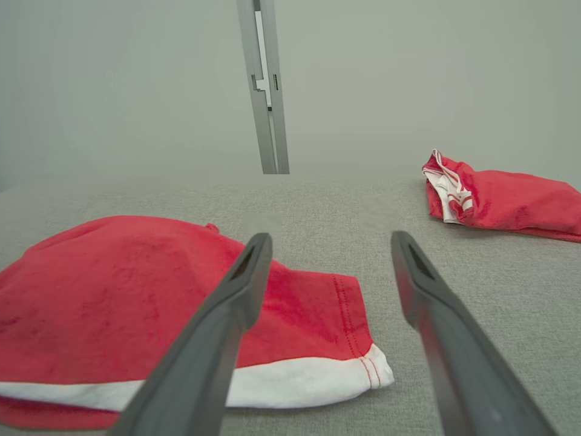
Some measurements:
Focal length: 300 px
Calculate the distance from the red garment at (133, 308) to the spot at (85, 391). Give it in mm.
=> 55
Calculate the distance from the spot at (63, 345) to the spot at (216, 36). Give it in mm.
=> 712
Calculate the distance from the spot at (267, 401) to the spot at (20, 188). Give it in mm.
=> 655
